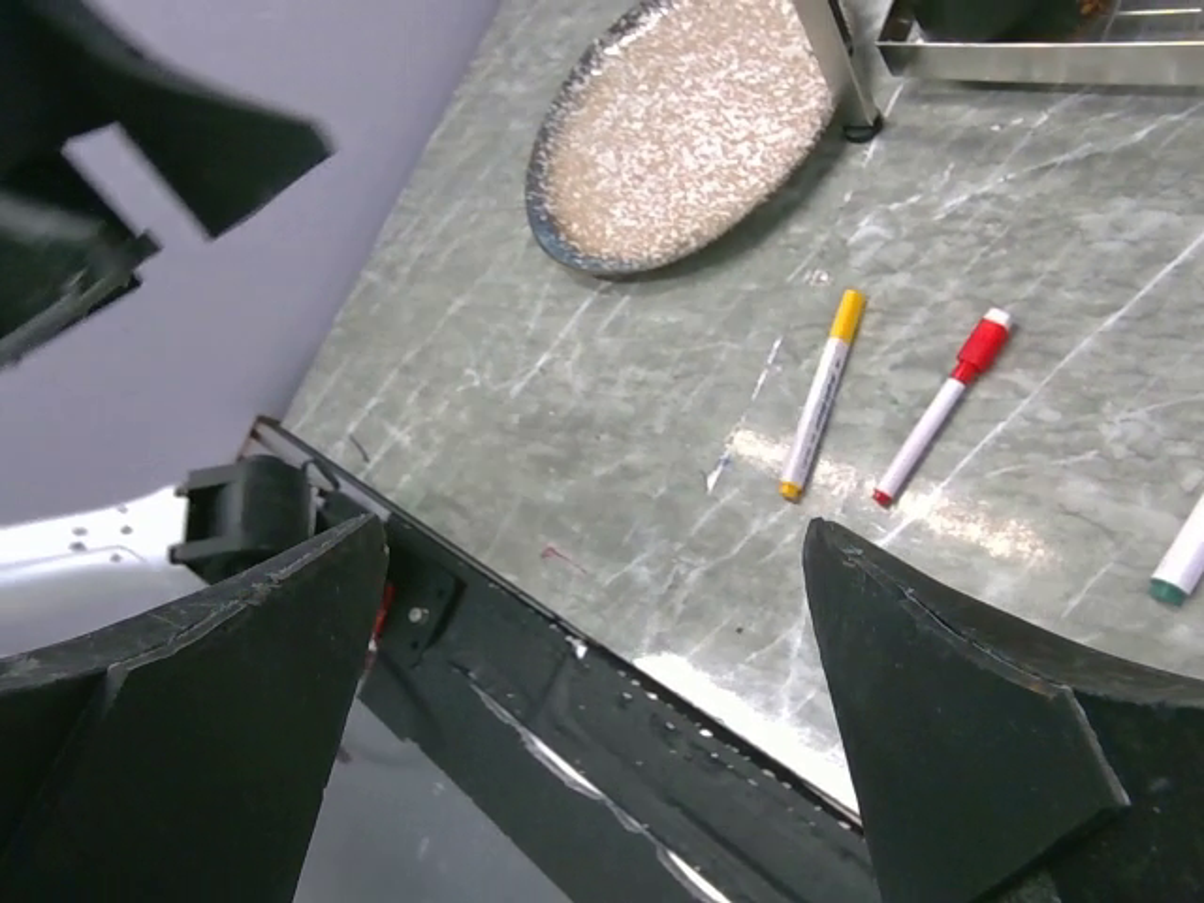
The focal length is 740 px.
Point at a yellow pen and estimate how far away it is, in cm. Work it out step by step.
Pixel: (821, 396)
Edges: (787, 498), (856, 291)
Size in the image = √((856 - 787)² + (498 - 291)²) = 218 px
Actual size ≈ 12.4 cm
Depth = focal length · actual size / size in the image = 740 · 12.4 / 218 = 42.1 cm
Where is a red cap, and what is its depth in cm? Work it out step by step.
Pixel: (988, 337)
Edges: (960, 380), (1005, 313)
Size in the image = √((1005 - 960)² + (380 - 313)²) = 81 px
Actual size ≈ 3.9 cm
Depth = focal length · actual size / size in the image = 740 · 3.9 / 81 = 35.6 cm
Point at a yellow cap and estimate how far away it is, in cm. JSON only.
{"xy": [851, 309], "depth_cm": 41.4}
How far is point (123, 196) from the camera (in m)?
0.633
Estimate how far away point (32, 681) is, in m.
0.068
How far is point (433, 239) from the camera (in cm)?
70.8
